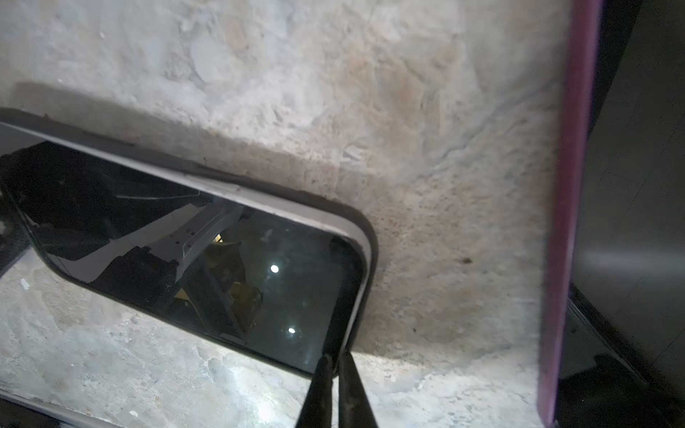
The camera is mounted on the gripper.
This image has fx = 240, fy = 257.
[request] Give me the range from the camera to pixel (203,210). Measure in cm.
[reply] 8.7 centimeters
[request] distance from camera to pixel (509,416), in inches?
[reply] 3.7 inches
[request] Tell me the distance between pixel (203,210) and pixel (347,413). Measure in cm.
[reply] 7.7 centimeters
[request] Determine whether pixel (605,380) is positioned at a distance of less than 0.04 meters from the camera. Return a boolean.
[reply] false
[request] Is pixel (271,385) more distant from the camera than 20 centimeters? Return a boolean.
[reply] false
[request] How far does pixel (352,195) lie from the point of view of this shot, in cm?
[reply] 7.8 centimeters
